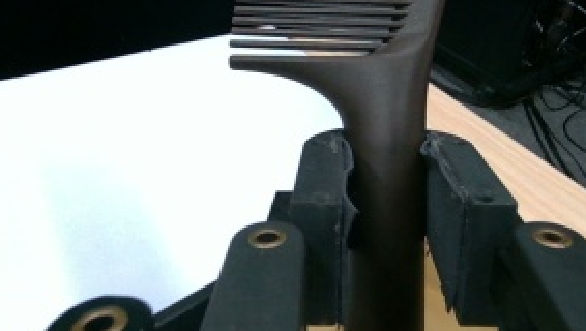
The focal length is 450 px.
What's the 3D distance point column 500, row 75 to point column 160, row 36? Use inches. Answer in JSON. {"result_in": 50.9}
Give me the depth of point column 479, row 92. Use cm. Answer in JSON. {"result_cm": 148.6}
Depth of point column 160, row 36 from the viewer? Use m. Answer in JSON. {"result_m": 0.424}
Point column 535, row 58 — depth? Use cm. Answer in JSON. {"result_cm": 146.9}
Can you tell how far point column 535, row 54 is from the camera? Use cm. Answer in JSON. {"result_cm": 145.9}
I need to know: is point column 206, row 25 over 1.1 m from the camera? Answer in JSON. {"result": false}
